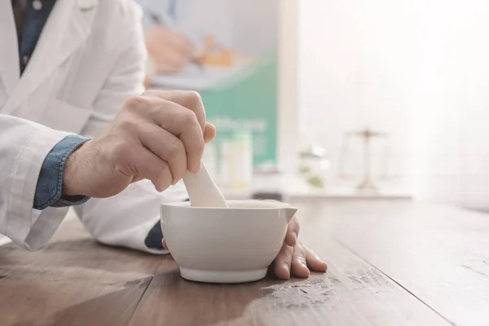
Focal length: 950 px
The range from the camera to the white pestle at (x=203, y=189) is 875mm.
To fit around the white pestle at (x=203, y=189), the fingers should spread 28mm.
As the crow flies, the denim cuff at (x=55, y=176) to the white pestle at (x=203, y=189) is 134mm.
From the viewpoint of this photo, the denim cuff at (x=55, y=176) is 860mm away.
